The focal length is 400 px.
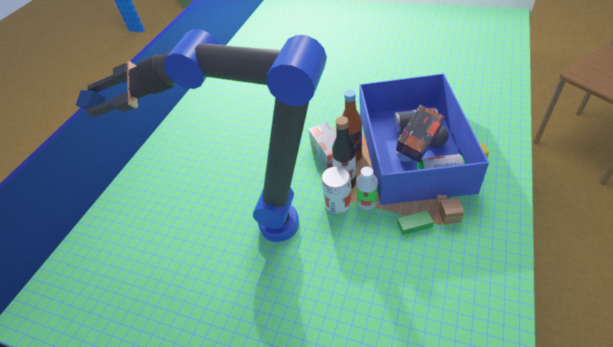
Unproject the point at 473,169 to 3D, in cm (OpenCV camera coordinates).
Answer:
(40.9, -1.0, 98.1)

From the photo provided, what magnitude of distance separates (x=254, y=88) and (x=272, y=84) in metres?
0.865

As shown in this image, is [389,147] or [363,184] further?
[389,147]

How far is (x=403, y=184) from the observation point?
1.009 m

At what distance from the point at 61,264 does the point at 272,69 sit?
83.7cm

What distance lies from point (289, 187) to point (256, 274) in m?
0.238

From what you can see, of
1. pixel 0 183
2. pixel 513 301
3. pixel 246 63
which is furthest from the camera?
pixel 0 183

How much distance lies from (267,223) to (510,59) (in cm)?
107.6

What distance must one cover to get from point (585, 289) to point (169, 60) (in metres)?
1.842

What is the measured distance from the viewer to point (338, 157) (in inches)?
40.09

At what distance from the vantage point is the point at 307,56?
2.077 feet

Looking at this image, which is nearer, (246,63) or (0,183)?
(246,63)

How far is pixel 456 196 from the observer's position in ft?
3.469

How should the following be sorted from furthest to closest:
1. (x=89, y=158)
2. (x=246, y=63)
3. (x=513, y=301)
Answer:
(x=89, y=158) → (x=513, y=301) → (x=246, y=63)

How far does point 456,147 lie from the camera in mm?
1169

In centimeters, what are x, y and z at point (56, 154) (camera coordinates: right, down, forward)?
(-65.3, -5.0, 104.1)

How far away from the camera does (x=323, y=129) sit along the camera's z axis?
1.180 m

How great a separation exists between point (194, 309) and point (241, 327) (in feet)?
0.418

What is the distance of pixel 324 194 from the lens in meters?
1.034

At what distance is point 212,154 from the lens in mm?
1273

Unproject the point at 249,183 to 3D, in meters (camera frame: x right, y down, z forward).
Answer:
(-0.169, 0.029, 1.173)

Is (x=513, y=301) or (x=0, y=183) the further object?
(x=0, y=183)

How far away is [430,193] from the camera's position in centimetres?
104.2
